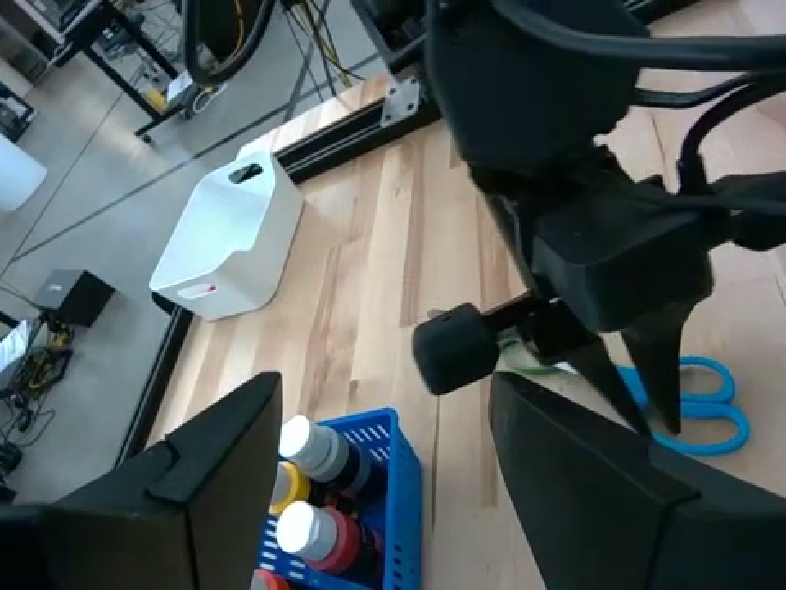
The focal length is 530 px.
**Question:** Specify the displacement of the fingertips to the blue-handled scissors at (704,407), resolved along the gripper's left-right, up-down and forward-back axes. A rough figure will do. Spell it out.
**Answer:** nineteen centimetres right, ten centimetres down, sixteen centimetres forward

